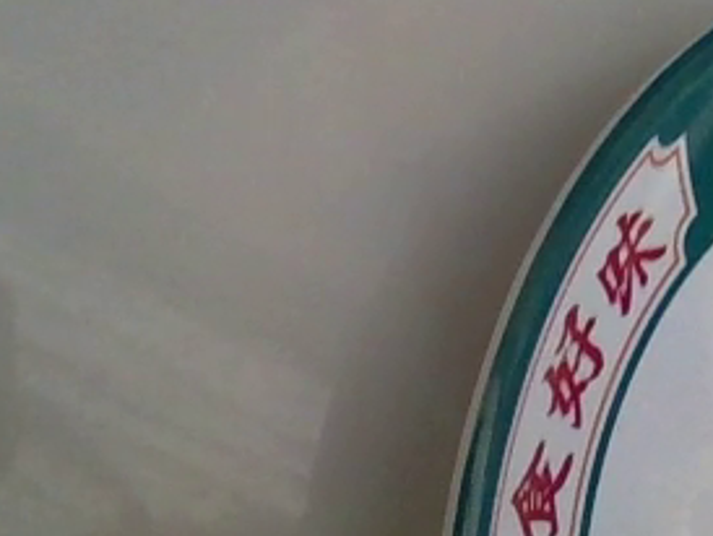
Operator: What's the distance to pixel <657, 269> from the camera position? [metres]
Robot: The depth is 0.126 metres.
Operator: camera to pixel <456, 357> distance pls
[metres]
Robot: Its depth is about 0.124 metres.
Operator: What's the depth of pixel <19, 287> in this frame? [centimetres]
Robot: Depth: 10.4 centimetres.
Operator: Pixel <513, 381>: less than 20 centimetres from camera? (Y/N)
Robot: Y
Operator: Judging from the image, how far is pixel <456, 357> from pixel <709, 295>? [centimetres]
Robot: 3.8 centimetres
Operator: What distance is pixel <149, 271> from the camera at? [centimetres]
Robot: Somewhere near 10.9 centimetres.
